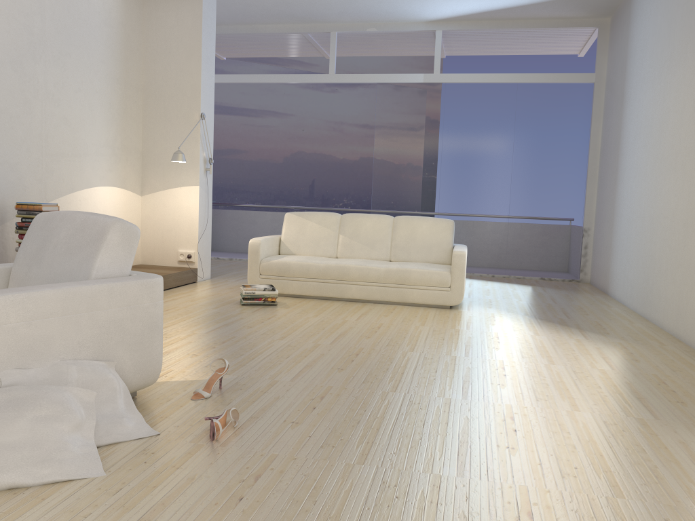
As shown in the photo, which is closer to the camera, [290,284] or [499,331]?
[499,331]

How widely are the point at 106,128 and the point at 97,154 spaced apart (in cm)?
31

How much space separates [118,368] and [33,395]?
1.65 ft

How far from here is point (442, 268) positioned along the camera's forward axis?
18.9 feet

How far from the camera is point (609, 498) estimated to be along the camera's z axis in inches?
79.2

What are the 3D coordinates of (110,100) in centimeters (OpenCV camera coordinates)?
(-244, -164, 619)

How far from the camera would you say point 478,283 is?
7849 millimetres

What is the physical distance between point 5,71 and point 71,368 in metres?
3.56

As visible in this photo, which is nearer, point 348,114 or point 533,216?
point 533,216

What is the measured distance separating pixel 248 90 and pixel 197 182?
23.8ft

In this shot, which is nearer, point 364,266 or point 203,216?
point 364,266

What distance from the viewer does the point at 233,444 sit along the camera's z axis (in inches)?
92.0

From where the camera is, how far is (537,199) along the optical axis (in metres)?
8.48

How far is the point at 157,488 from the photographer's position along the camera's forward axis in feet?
6.42

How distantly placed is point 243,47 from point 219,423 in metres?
8.89

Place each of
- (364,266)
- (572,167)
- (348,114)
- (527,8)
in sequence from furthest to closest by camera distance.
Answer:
(348,114), (572,167), (527,8), (364,266)

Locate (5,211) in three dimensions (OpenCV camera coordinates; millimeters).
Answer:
(-2782, -401, 4899)

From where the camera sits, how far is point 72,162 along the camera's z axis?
5.68m

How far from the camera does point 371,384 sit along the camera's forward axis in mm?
3182

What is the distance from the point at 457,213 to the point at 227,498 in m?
7.24

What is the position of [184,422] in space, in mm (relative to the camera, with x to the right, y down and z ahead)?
(-684, 684, 2534)

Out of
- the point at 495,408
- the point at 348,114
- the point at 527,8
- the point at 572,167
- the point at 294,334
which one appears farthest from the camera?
the point at 348,114

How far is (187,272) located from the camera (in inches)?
259
